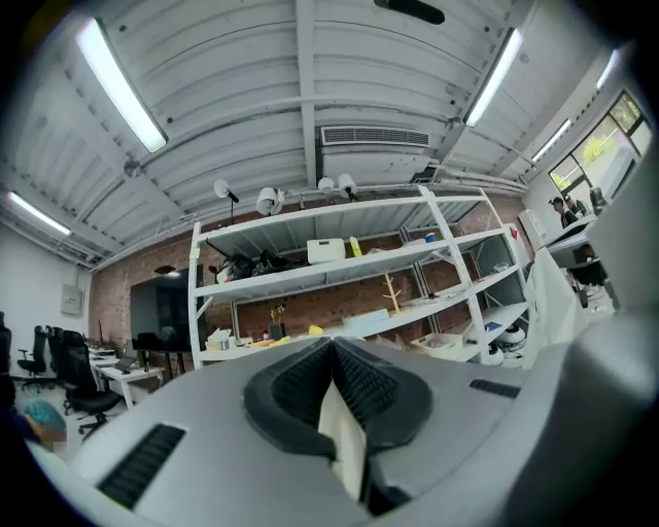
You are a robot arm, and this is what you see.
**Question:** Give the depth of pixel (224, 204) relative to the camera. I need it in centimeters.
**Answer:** 162.3 cm.

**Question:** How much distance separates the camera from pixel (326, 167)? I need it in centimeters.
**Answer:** 148.6 cm.

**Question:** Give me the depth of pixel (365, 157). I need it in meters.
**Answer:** 1.438 m.

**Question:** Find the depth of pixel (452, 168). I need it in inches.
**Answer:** 81.6 in.

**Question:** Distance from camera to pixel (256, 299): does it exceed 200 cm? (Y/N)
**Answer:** N.

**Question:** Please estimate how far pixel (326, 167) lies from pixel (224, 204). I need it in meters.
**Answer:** 1.291 m.

